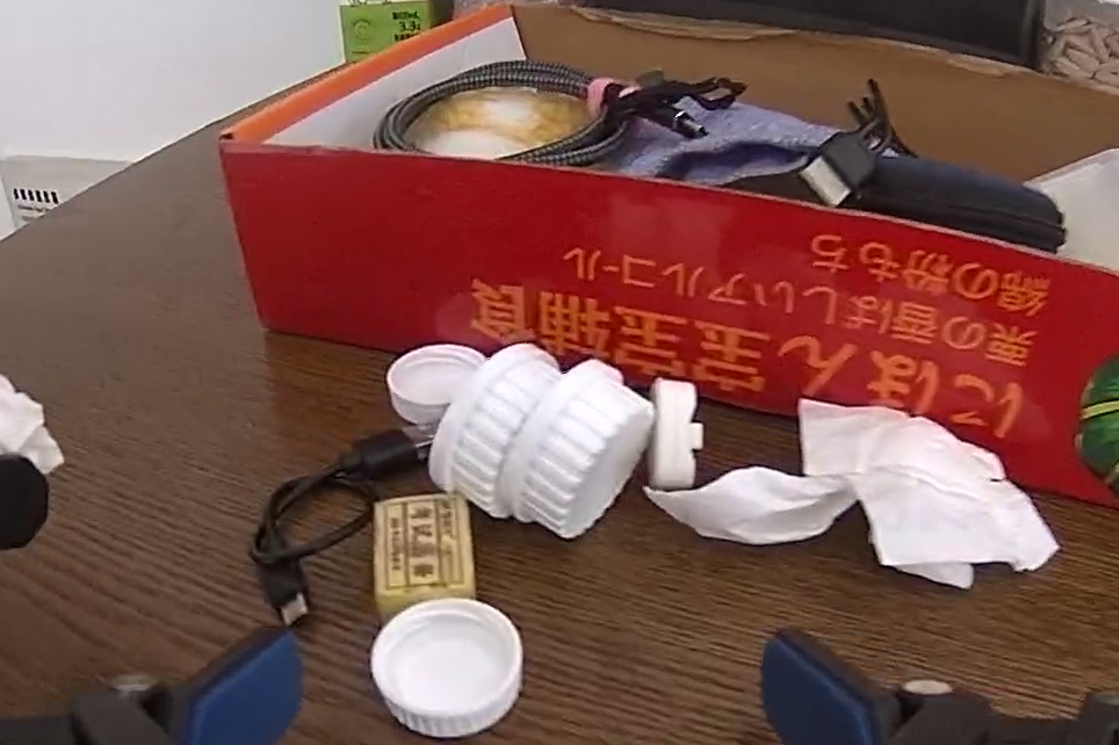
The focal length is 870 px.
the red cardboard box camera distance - 7.2 inches
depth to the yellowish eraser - 7.5 inches
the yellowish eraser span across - 0.9 inches
